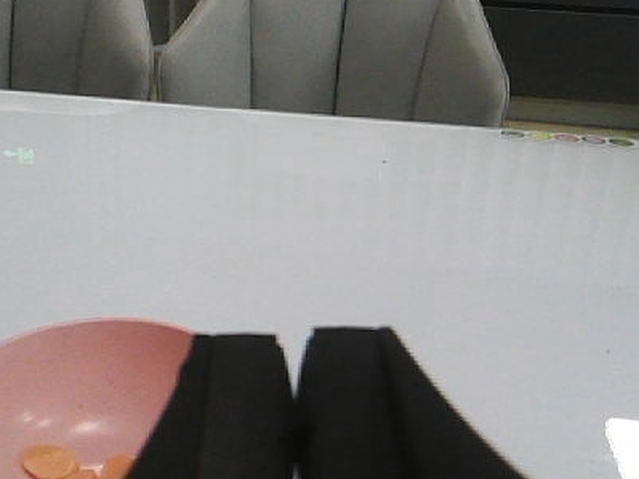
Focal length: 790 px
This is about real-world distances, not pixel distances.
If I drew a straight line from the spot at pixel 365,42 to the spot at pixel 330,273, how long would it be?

Around 64.2 centimetres, point to point.

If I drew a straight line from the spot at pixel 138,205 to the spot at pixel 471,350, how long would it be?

Around 29.6 centimetres, point to point.

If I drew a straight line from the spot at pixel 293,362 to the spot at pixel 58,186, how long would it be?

Around 30.8 centimetres, point to point.

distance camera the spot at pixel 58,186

The depth is 65.7 centimetres.

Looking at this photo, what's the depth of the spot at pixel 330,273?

Its depth is about 55.7 centimetres.

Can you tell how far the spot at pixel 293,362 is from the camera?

Around 45.9 centimetres.

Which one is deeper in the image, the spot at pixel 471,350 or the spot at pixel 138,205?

The spot at pixel 138,205 is more distant.

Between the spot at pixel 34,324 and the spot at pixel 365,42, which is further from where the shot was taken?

The spot at pixel 365,42 is the more distant one.

